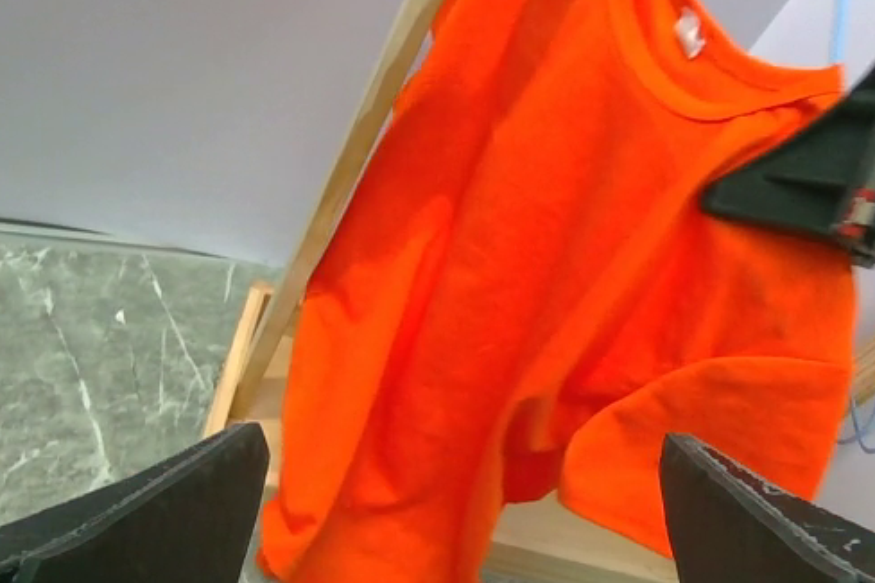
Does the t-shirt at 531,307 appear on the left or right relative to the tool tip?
Right.
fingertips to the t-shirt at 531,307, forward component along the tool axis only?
9.0 inches.
